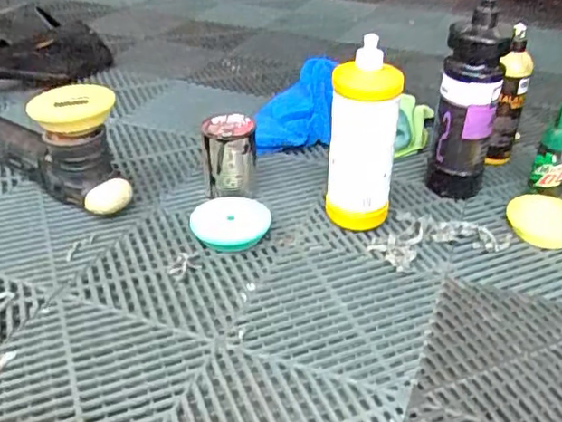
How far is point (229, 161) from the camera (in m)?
0.816
